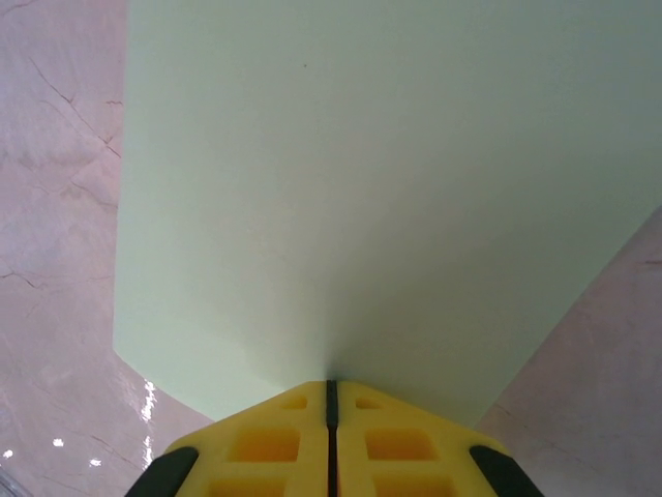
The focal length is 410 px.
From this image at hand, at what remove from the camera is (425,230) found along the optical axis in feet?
0.231

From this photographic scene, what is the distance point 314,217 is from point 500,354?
0.042 metres

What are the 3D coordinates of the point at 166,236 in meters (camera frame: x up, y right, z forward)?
(0.003, -0.040, 0.102)

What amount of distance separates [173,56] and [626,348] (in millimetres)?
98

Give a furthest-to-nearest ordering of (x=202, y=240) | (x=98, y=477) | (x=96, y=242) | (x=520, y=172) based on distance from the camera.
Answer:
(x=98, y=477), (x=96, y=242), (x=202, y=240), (x=520, y=172)

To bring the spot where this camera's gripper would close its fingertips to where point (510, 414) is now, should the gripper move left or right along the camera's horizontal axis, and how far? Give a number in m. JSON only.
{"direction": "right", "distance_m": 0.033}

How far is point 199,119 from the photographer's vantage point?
8.5 cm

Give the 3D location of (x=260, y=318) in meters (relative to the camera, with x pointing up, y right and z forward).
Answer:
(-0.016, -0.016, 0.096)

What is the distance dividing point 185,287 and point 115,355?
0.051m

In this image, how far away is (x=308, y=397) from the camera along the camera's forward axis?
8.2 cm

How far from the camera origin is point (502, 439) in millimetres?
78

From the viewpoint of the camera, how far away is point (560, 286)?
0.209 ft

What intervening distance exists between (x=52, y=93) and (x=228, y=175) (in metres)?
0.058

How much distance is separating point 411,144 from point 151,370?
0.106 metres

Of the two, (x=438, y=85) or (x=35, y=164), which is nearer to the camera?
(x=438, y=85)

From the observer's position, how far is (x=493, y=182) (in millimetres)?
63

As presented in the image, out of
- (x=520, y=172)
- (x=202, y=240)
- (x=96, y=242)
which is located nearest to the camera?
(x=520, y=172)

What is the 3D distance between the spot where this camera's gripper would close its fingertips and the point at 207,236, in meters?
0.048

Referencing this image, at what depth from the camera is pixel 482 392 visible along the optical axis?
0.249ft

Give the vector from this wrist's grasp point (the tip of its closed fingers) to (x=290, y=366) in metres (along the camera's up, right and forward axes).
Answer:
(0.007, -0.010, 0.004)

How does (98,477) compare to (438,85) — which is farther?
(98,477)

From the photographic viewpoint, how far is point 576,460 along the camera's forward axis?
0.237 feet

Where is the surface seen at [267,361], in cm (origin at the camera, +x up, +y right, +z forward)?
(-2.8, -1.4, 10.0)

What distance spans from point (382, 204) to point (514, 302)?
2.8 cm

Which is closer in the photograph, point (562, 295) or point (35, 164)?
point (562, 295)

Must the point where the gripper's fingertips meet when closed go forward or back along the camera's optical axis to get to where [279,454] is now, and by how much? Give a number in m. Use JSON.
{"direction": "back", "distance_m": 0.021}

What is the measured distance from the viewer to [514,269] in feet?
0.216
